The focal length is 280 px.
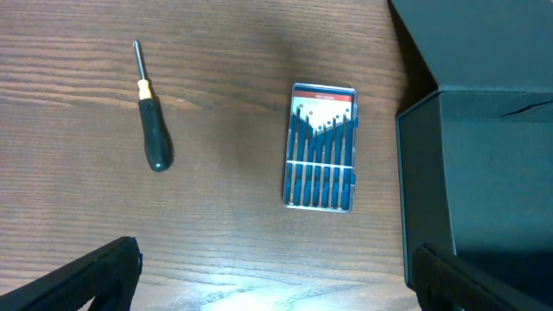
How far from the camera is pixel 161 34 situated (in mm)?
316

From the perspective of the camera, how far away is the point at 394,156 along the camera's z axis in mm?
307

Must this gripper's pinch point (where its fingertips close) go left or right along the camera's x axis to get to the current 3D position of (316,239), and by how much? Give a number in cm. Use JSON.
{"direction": "right", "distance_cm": 4.0}

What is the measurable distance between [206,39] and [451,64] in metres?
0.252

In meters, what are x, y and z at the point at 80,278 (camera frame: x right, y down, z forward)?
(-0.048, 0.030, 0.068)

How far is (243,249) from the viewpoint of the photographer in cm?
28.3

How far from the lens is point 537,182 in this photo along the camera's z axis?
308 mm

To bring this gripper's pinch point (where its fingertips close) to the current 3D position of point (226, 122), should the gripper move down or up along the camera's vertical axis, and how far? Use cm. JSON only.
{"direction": "up", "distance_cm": 7.0}

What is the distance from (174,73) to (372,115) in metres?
0.225

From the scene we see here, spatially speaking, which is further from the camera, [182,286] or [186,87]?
[186,87]

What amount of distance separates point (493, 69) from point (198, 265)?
0.334 m

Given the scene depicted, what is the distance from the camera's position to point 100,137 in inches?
11.57

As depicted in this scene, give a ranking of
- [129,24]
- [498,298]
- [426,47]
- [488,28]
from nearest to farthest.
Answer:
[498,298] → [426,47] → [488,28] → [129,24]

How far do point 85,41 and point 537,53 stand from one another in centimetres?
46.8

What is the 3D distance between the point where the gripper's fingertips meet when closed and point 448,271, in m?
0.051

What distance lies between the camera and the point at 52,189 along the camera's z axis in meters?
0.283

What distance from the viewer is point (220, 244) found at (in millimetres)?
283

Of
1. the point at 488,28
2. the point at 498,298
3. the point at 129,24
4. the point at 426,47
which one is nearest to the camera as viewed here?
the point at 498,298

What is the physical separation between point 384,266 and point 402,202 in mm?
69

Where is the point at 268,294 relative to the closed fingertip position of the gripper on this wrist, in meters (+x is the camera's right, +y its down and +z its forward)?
(-0.010, 0.104, 0.182)

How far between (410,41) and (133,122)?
0.329m

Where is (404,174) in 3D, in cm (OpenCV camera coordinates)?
(13.4, 1.9, 29.8)

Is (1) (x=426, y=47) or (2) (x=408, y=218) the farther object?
(2) (x=408, y=218)

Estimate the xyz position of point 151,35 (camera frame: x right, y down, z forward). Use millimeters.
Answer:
(-144, -136, 315)

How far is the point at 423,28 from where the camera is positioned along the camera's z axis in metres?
0.284

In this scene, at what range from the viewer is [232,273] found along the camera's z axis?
0.915 ft

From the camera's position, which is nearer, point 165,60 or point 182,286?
point 182,286
